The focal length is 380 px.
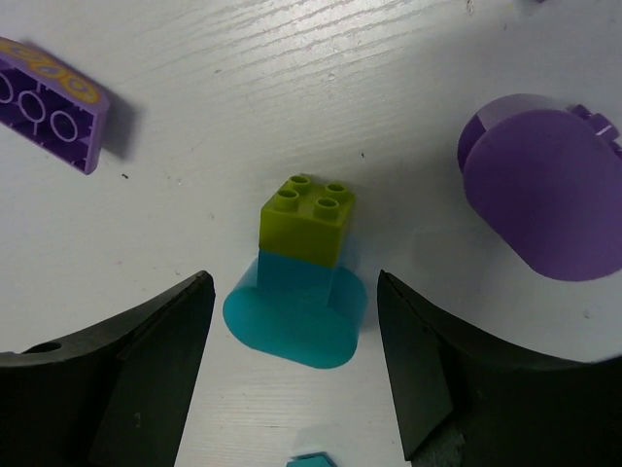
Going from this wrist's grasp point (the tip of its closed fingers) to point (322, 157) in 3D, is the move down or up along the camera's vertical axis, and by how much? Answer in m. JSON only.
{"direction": "up", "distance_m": 0.051}

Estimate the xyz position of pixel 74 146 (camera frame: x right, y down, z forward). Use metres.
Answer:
(-0.106, -0.042, 0.169)

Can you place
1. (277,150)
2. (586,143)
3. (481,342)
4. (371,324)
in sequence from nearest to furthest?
(481,342), (586,143), (277,150), (371,324)

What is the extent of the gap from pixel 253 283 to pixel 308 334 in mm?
33

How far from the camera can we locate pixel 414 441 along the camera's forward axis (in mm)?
100

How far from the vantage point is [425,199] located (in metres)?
0.159

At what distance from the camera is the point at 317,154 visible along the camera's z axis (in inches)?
6.36

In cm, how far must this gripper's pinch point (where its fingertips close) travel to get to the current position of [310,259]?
1.1

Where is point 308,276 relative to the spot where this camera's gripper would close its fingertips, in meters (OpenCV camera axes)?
(0.005, -0.001, 0.004)

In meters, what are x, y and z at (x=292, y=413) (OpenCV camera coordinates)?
(-0.013, 0.115, 0.249)

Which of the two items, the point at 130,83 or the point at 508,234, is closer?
the point at 508,234

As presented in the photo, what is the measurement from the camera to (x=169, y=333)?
10.5cm

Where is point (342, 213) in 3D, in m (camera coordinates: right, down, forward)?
(0.012, -0.010, 0.147)

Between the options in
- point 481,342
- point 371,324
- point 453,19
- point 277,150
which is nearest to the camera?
point 481,342

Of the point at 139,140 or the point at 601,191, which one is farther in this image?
the point at 139,140

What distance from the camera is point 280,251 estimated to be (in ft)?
0.496

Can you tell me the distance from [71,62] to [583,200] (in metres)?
0.211

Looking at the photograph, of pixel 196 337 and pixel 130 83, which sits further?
pixel 130 83

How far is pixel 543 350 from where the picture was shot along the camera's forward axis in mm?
178

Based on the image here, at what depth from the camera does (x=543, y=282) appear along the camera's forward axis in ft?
0.532

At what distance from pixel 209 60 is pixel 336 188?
74mm

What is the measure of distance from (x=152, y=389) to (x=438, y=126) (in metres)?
0.129

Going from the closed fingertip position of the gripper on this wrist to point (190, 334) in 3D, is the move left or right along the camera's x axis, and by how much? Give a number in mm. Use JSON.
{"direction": "left", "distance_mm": 33}

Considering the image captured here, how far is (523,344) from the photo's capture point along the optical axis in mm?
179

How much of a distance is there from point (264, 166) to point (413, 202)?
0.067m

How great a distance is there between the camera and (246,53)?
5.89 inches

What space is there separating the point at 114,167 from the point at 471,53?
0.170 metres
